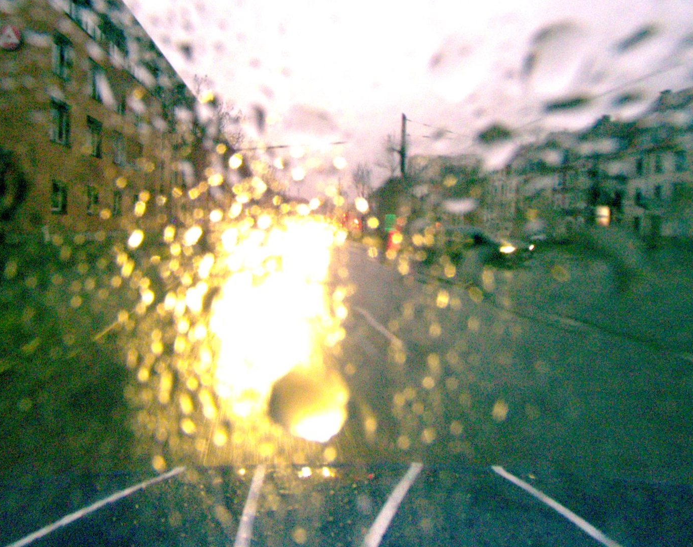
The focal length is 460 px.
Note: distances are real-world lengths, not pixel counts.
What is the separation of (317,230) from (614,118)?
56062 millimetres

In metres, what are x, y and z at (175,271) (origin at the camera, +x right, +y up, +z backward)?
(-5.54, 0.03, -13.95)

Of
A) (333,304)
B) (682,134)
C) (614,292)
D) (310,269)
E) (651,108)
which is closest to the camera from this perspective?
(333,304)

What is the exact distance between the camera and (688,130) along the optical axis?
5221cm

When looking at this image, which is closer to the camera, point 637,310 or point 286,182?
point 637,310

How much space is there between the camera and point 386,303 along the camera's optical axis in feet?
32.2

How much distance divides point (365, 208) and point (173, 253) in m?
31.7

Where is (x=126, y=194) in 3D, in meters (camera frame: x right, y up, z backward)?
(-14.57, 5.18, -27.78)

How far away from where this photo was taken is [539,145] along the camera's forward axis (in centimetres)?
8583

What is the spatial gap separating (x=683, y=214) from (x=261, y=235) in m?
52.1

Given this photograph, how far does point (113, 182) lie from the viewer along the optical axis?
84.1 ft

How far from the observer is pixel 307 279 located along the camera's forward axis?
13163mm

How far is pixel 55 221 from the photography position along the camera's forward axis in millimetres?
19121

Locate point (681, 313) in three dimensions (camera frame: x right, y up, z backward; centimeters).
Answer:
(599, -67, -990)

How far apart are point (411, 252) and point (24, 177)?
17.0 metres

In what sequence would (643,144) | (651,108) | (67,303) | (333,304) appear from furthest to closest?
(651,108)
(643,144)
(333,304)
(67,303)

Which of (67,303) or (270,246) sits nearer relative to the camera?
(67,303)

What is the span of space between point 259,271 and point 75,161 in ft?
43.0

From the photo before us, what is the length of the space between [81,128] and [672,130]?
58173 mm

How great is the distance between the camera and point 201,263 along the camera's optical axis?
17.1 metres

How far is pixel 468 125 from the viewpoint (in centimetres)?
2361

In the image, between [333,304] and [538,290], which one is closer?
[333,304]

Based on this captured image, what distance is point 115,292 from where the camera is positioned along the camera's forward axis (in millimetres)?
9308
